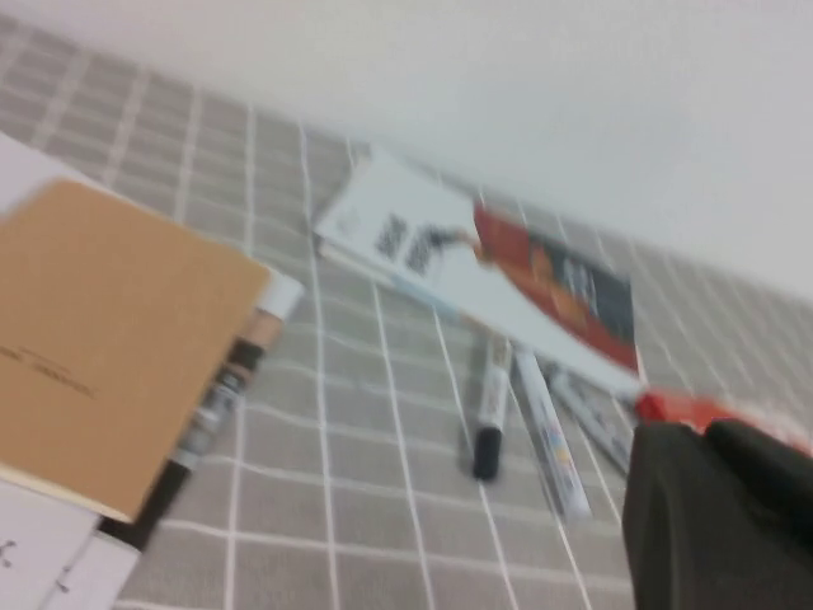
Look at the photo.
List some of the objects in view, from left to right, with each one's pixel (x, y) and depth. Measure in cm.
brown notebook: [117, 317]; 39.9 cm
white paperback book: [393, 224]; 63.4 cm
white marker: [496, 385]; 50.4 cm
white marker: [569, 489]; 45.3 cm
white marker: [616, 446]; 51.4 cm
red object: [656, 406]; 56.1 cm

